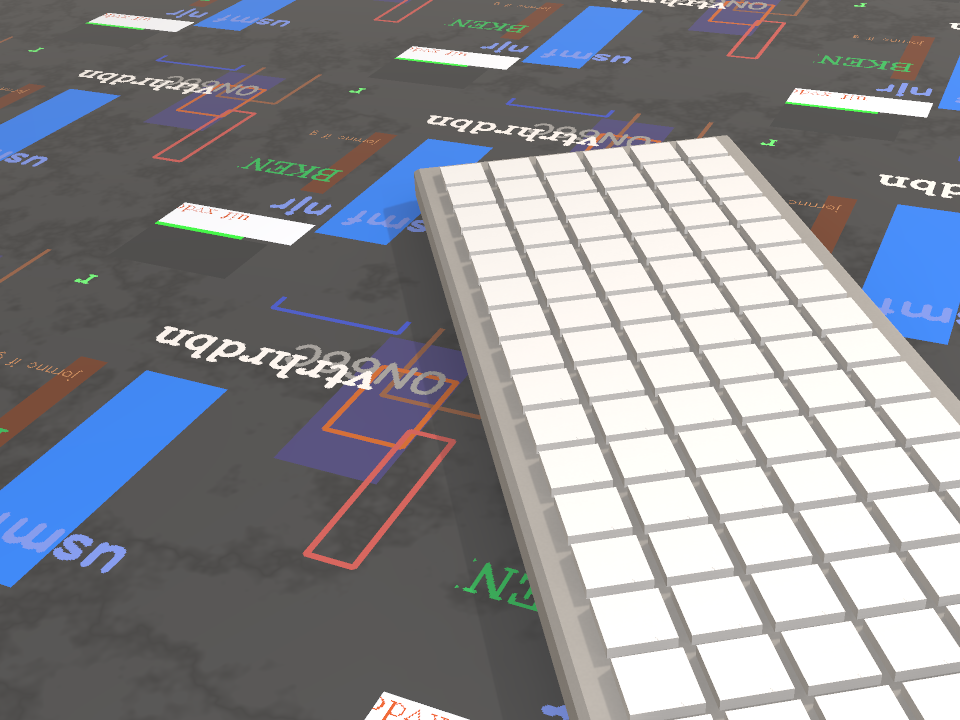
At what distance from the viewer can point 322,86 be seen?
62.6 cm

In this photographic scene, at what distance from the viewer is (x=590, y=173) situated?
49.1cm

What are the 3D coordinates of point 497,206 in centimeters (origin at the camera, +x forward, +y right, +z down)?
(46.3, 0.6, -5.6)

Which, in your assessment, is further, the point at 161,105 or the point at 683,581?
the point at 161,105

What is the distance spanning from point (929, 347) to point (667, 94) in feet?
0.771

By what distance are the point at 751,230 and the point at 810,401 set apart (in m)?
0.104

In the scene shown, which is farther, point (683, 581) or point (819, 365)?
point (819, 365)

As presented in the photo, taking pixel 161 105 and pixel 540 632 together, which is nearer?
pixel 540 632

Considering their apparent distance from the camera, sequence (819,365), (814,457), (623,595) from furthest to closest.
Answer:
(819,365), (814,457), (623,595)

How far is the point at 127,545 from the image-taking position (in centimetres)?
33.7

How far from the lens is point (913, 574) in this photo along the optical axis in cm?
29.4

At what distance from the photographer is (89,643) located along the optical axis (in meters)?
0.307

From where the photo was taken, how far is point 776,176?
1.685 feet

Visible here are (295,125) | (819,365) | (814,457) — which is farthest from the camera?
(295,125)

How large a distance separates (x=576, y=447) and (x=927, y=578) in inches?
3.69

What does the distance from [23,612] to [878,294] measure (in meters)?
0.286

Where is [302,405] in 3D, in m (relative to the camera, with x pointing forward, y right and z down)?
(0.390, -0.054, 0.014)

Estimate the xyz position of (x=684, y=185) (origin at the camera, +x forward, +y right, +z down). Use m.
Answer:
(0.470, 0.076, -0.065)

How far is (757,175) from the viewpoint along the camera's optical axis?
0.482m

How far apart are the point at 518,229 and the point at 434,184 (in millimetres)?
57

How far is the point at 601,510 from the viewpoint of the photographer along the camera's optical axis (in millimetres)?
314

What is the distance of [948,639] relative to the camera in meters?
0.272

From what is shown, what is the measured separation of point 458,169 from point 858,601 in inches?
10.30
